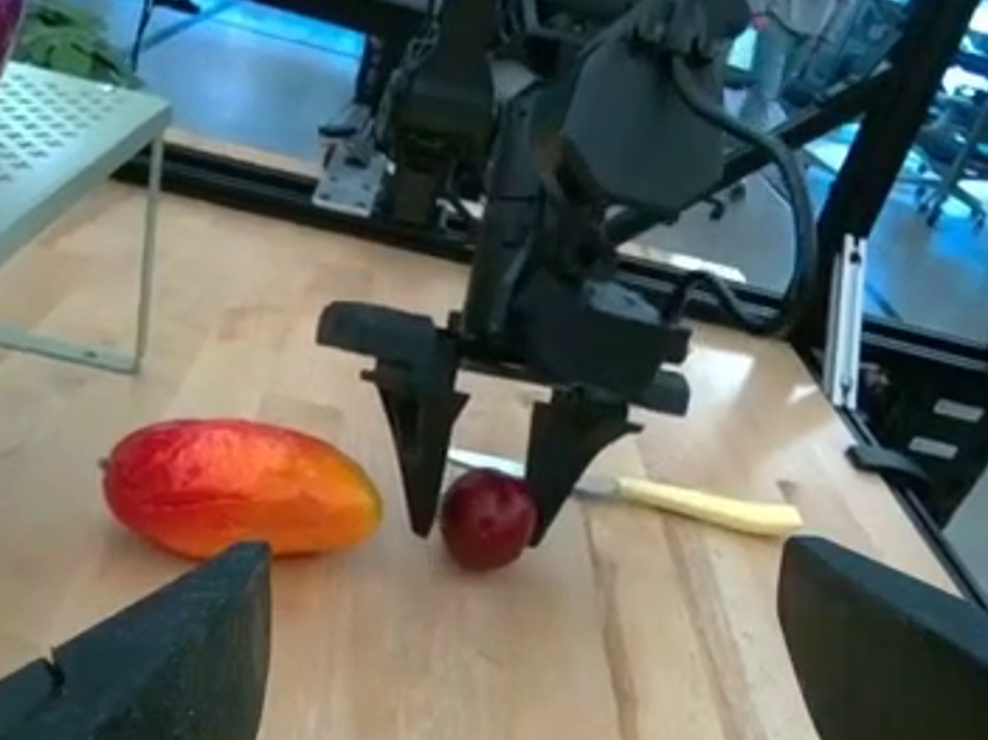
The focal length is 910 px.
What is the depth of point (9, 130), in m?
0.36
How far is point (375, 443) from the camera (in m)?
0.52
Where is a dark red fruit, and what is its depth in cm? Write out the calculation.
Location: (491, 510)
Edge pixels: (488, 471), (488, 569)
Size in the image = 569 − 471 = 98 px
True size ≈ 4.6 cm
Distance from the camera = focal length × true size / size in the image = 910 × 4.6 / 98 = 42.7 cm
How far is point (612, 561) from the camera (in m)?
0.47
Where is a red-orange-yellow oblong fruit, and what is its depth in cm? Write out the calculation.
Location: (215, 482)
Edge pixels: (105, 489), (372, 489)
Size in the image = 372 − 105 = 267 px
True size ≈ 11.3 cm
Distance from the camera = focal length × true size / size in the image = 910 × 11.3 / 267 = 38.5 cm
